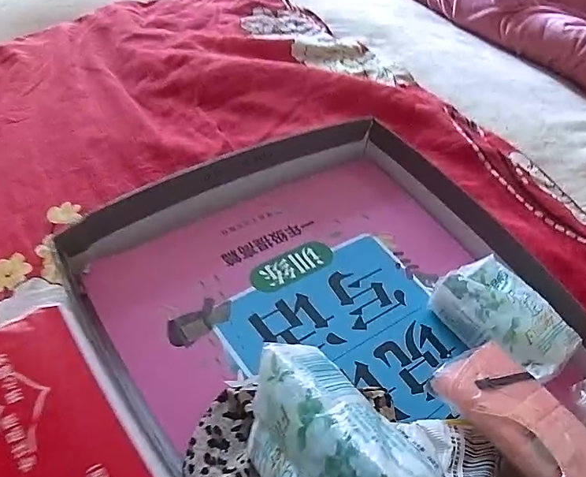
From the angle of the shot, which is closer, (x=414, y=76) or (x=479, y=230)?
(x=479, y=230)

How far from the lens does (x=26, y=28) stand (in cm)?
52.2

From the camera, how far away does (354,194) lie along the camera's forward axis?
0.316 meters

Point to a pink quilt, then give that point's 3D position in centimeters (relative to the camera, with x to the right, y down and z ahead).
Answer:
[572, 7], at (39.0, -38.6, 59.1)

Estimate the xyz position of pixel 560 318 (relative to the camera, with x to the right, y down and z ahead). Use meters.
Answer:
(0.146, 0.037, 0.236)

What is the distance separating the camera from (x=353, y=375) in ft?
0.745

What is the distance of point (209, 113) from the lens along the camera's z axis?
37.6 cm

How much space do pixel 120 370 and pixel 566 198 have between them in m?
0.343

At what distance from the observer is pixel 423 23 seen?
0.620m

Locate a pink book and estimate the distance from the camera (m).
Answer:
(209, 275), 0.259 m

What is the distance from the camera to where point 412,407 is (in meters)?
0.218

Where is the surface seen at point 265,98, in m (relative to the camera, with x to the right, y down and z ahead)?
(-0.023, -0.114, 0.380)

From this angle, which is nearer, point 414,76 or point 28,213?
point 28,213

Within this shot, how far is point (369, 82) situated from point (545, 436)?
32.2cm

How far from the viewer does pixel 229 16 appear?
1.712 feet

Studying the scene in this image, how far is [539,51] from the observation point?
22.42 inches

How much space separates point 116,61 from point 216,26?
12.7 cm

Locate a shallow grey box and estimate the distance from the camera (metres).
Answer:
[225,165], 0.288 metres

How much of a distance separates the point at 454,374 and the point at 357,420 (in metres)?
0.061

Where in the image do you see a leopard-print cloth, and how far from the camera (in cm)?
(241, 464), 17.6 cm
